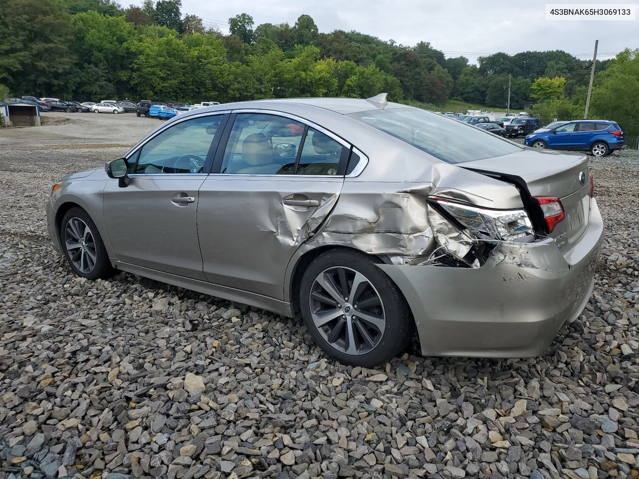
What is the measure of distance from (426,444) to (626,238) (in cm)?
460

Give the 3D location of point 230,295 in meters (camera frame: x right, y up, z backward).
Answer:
(-0.64, -0.40, -3.69)

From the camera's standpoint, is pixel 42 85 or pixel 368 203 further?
pixel 42 85

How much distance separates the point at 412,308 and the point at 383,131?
109 cm

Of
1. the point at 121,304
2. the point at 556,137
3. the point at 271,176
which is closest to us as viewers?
the point at 271,176

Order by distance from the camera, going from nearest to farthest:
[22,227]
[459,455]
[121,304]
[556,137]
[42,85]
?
[459,455], [121,304], [22,227], [556,137], [42,85]

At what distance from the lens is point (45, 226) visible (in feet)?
24.0

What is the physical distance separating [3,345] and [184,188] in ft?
5.33

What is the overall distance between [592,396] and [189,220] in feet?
9.08

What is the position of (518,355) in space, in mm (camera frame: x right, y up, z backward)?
(1026, -595, -2658)

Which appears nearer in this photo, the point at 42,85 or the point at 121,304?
the point at 121,304

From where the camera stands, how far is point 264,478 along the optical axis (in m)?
2.31

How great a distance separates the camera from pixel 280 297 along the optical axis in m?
3.37

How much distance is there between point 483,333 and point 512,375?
56cm

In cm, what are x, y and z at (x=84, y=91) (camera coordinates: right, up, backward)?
(-3443, 2170, -7556)

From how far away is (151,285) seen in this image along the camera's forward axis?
4676mm

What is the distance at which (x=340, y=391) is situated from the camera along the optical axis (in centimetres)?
293

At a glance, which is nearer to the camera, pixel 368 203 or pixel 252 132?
pixel 368 203

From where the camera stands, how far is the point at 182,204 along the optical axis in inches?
148

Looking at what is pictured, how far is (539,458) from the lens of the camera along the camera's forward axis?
2.36m

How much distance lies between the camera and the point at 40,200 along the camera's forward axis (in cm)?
969

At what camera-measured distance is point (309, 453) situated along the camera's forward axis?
244 cm

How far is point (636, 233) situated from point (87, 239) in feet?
20.0
